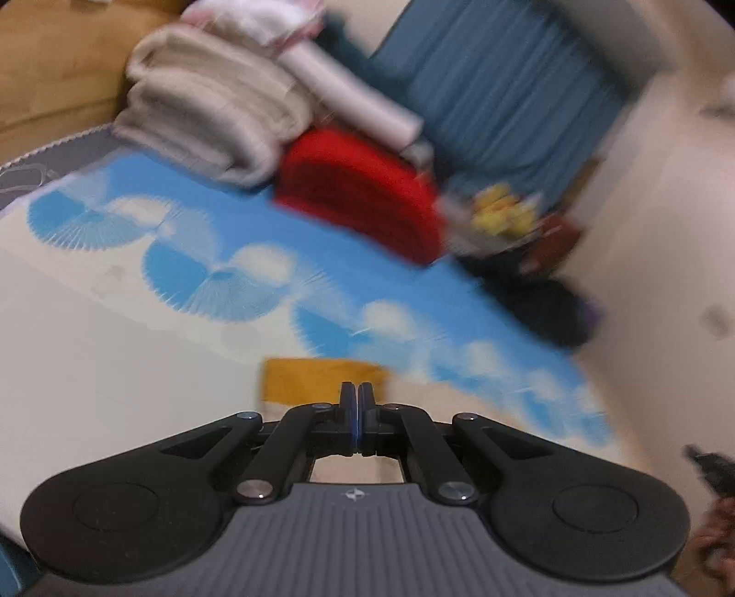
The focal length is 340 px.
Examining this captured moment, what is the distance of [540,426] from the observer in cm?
77.0

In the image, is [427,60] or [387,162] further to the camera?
[427,60]

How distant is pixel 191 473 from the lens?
6.0 cm

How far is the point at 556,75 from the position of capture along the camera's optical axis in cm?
163.3

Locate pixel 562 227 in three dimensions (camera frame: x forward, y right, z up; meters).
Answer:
(1.633, 1.142, 0.443)

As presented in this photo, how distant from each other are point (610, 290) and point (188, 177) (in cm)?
206.6

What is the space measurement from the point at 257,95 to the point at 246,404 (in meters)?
0.82

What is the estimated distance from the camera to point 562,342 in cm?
126.6

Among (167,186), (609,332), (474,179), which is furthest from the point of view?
(474,179)

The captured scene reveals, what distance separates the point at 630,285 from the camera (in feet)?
4.74

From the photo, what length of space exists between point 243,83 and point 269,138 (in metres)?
0.19

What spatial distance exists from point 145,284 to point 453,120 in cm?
203.5

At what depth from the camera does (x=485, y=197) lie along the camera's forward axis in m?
1.69

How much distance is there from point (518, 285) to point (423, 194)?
61.2cm

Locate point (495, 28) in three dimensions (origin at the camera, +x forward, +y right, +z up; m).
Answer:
(1.485, 0.864, 1.751)

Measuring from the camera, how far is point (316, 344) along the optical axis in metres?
0.60

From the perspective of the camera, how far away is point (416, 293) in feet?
3.21

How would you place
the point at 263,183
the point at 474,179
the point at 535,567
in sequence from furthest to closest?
the point at 474,179, the point at 263,183, the point at 535,567

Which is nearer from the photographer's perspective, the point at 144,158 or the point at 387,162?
the point at 144,158

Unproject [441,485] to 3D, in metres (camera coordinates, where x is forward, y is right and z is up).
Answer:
(0.061, 0.017, -0.036)

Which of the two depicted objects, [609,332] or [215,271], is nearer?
[215,271]

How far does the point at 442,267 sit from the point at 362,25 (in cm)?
106.4

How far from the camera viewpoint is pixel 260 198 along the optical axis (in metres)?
0.93
